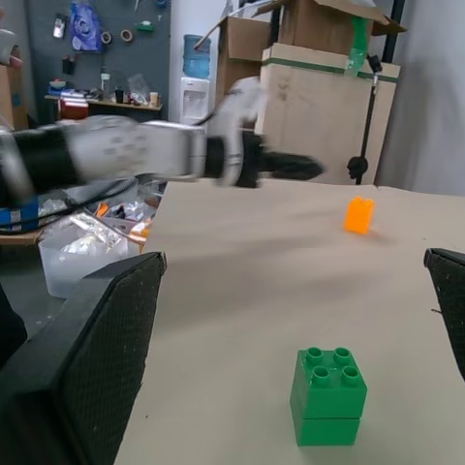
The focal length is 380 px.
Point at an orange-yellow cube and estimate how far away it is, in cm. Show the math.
Position in the image: (358, 214)
Opposite edges: (355, 232), (363, 197)
Size in the image = √((363 - 355)² + (232 - 197)²) = 36 px
Actual size ≈ 5.1 cm
Depth = focal length × actual size / size in the image = 380 × 5.1 / 36 = 53.8 cm
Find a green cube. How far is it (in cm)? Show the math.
Position in the image: (328, 396)
Opposite edges: (329, 351), (329, 418)
Size in the image = 418 - 351 = 67 px
Actual size ≈ 3.7 cm
Depth = focal length × actual size / size in the image = 380 × 3.7 / 67 = 21.0 cm
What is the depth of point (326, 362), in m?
0.220
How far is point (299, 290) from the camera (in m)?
0.368
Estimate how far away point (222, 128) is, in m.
0.381
